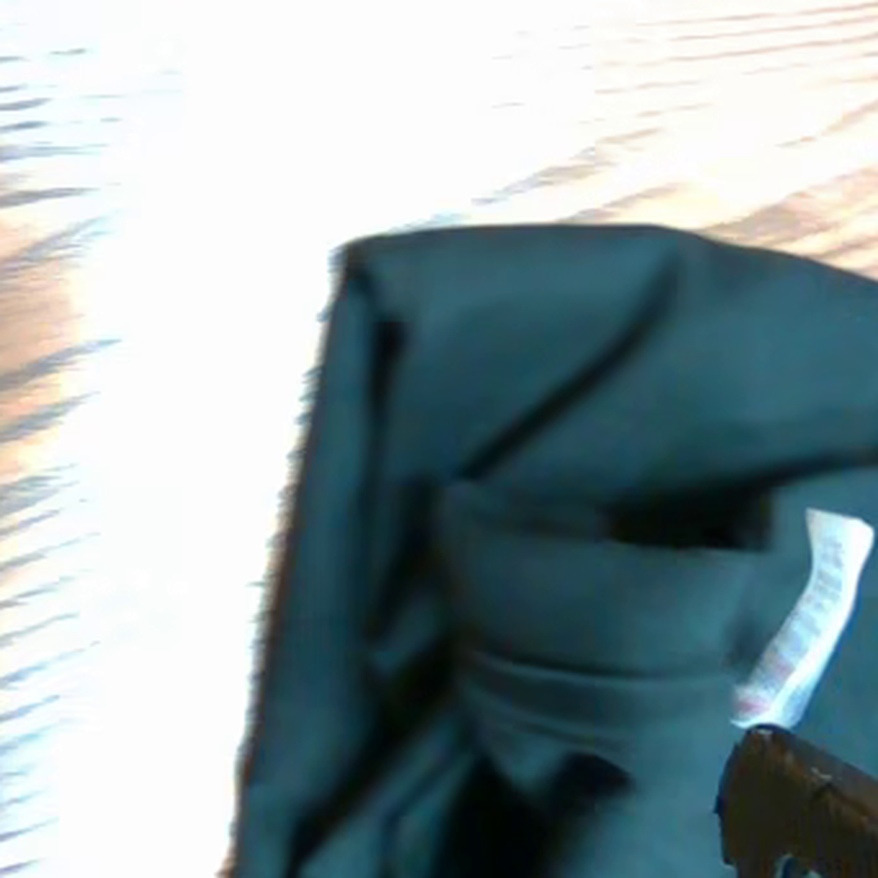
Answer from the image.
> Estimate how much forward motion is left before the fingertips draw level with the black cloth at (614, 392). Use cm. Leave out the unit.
9.7
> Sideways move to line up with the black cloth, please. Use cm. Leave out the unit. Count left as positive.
-5.7
